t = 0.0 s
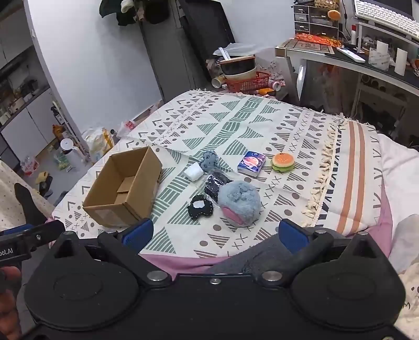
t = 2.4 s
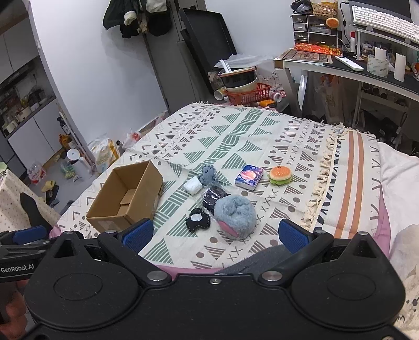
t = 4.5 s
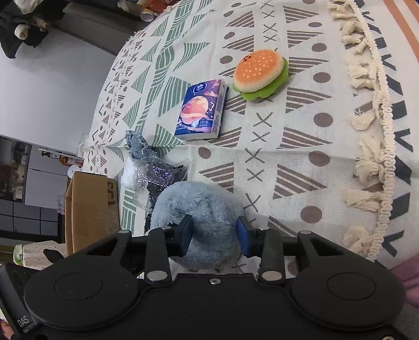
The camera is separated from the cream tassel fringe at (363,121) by 11.9 cm.
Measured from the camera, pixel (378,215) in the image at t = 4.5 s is 10.0 cm away.
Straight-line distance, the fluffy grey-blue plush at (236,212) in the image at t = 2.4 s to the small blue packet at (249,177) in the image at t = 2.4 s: 12.0 cm.
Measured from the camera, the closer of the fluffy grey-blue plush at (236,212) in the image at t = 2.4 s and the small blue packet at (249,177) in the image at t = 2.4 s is the fluffy grey-blue plush.
